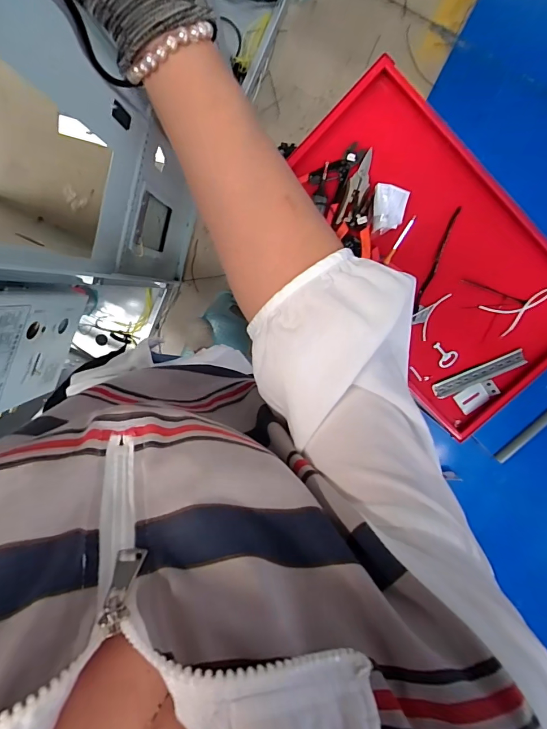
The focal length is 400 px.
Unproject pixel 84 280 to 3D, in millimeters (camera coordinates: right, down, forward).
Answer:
(-447, -200, 935)

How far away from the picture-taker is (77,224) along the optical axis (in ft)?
5.55

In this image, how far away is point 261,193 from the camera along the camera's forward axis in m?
0.23

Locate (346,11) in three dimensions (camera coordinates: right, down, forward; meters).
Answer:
(0.269, -1.309, 1.464)

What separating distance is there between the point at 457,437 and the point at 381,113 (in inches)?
28.29

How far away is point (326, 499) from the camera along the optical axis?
20.9cm

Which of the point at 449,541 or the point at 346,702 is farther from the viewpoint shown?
the point at 449,541

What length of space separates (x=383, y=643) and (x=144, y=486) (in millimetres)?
134

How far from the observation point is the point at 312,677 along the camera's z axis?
0.467 feet

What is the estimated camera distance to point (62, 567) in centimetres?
17.2

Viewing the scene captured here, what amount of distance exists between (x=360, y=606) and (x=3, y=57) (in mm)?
2164

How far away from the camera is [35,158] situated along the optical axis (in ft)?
5.33

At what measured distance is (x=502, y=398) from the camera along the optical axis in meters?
0.87

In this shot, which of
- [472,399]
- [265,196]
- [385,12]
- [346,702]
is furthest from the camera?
[385,12]

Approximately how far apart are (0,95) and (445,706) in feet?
7.19

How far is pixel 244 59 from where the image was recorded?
4.895 feet

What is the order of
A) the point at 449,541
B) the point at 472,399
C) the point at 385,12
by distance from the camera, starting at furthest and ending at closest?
1. the point at 385,12
2. the point at 472,399
3. the point at 449,541

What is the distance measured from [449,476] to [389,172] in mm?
1542

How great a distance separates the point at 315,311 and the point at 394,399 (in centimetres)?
7.3

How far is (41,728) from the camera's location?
0.403ft

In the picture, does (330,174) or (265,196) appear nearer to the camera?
(265,196)

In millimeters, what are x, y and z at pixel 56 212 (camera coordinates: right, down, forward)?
(-921, -647, 1679)

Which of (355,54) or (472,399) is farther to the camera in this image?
(355,54)
